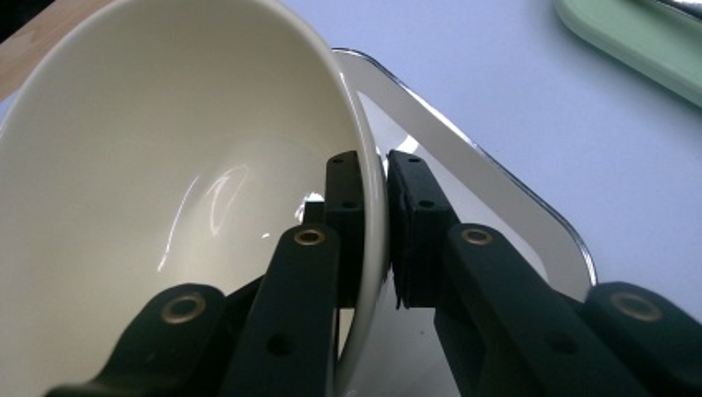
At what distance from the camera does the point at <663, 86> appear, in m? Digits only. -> 0.141
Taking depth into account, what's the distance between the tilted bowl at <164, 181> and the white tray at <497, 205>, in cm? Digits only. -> 14.7
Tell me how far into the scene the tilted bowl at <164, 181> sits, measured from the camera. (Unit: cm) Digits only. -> 16.9
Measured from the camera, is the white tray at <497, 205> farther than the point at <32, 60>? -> no
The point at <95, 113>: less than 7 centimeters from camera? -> no
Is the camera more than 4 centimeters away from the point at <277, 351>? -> yes
